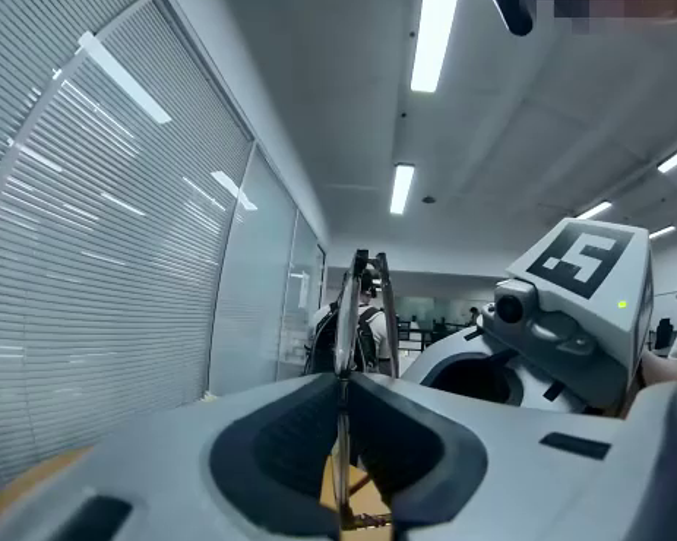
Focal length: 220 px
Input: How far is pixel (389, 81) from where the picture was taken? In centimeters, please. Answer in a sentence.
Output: The z-distance from the camera to pixel (389, 81) is 183.0 centimeters.
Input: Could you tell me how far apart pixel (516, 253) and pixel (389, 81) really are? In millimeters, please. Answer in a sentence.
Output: The 3D distance between pixel (516, 253) and pixel (389, 81) comes to 4229 millimeters.
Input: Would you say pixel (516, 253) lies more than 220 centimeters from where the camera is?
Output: Yes
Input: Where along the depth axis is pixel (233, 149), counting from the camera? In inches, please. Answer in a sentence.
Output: From where the picture was taken, pixel (233, 149) is about 46.1 inches away.
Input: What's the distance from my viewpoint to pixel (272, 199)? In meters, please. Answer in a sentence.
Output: The camera is separated from pixel (272, 199) by 1.800 meters.
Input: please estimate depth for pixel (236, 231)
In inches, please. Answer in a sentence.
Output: In this image, the depth of pixel (236, 231) is roughly 51.9 inches.
